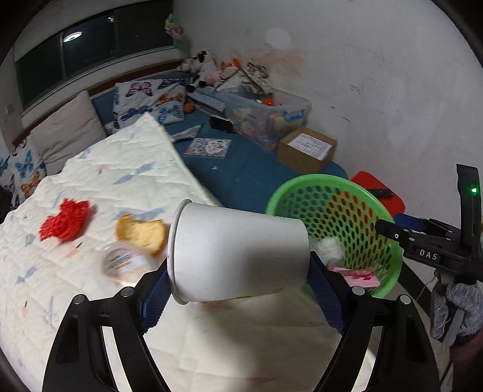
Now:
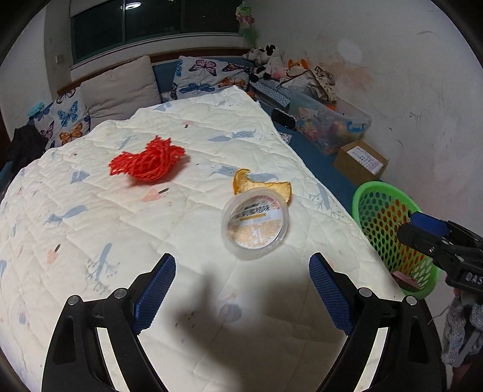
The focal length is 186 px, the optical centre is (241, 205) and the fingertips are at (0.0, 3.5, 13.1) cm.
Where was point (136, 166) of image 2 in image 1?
[54, 230]
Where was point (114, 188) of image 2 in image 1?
[50, 247]
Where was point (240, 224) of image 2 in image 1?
[118, 272]
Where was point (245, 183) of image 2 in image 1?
[132, 226]
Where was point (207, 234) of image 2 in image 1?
[104, 282]
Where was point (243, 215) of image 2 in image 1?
[115, 265]
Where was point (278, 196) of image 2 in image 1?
[131, 245]
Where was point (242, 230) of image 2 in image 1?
[121, 276]
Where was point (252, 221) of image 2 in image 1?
[125, 268]
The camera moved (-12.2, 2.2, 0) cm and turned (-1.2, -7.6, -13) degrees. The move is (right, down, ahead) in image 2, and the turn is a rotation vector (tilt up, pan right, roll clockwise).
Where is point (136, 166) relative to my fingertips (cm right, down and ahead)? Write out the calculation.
In image 1: (54, 230)
Lens distortion: too large to triangulate
Depth ≈ 20.0 cm
Right of the camera ≈ -12.9 cm
Down from the camera ≈ -4.8 cm
From the fingertips = (right, down, depth) - fingertips = (-12.9, -4.8, 20.0) - (0.0, 3.5, 13.1) = (-12.9, -8.3, 6.9) cm
Would closing now pinch that exact spot? no
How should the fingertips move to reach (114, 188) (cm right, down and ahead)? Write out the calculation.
In image 1: (50, 247)
Lens distortion: too large to triangulate
Depth ≈ 22.7 cm
Right of the camera ≈ -18.6 cm
Down from the camera ≈ -2.5 cm
From the fingertips = (right, down, depth) - fingertips = (-18.6, -2.5, 22.7) - (0.0, 3.5, 13.1) = (-18.6, -6.0, 9.6) cm
Would closing now pinch that exact spot? no
